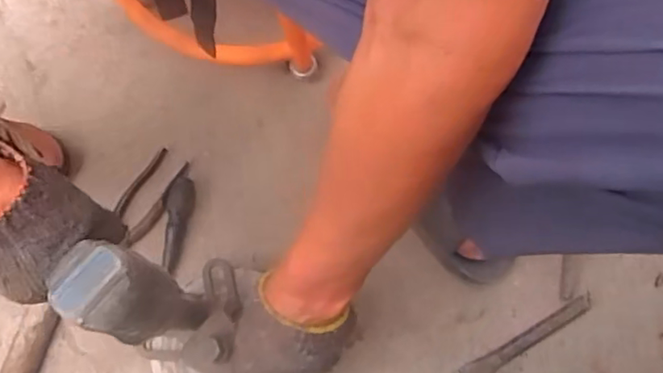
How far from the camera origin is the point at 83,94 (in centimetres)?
72.4

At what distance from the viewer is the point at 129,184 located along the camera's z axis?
68.9 cm

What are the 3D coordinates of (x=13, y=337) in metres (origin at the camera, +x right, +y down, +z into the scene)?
(-0.346, 0.167, 0.654)

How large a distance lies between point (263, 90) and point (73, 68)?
23.2 centimetres

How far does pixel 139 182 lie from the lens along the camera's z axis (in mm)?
686

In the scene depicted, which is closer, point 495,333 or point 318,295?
point 318,295

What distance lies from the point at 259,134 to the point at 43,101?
0.263 metres

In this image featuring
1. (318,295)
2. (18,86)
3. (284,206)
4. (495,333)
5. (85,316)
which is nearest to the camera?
(85,316)

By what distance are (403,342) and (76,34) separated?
54.3 centimetres

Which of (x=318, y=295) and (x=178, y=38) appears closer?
(x=318, y=295)

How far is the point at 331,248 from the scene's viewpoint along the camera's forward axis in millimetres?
359

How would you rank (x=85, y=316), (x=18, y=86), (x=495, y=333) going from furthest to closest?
(x=18, y=86) → (x=495, y=333) → (x=85, y=316)

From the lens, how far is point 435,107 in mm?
258

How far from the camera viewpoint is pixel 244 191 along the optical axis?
0.677m

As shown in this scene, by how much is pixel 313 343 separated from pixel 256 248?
0.231 meters

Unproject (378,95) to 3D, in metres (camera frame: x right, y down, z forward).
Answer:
(0.024, -0.044, 0.282)

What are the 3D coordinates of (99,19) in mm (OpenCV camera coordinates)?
(-279, -201, 746)

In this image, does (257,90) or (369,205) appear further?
(257,90)

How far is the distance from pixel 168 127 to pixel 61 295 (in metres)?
0.357

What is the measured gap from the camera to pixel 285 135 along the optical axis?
690mm

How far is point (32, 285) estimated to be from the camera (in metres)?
0.393

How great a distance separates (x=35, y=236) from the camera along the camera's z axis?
385 mm

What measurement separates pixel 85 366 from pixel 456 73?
55.9 cm
